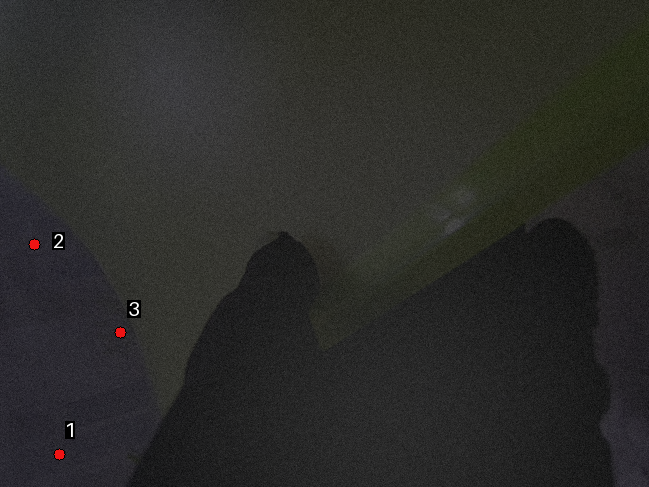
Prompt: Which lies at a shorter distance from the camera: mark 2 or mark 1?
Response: Mark 1.

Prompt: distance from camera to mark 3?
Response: 56.3 centimetres, roughly.

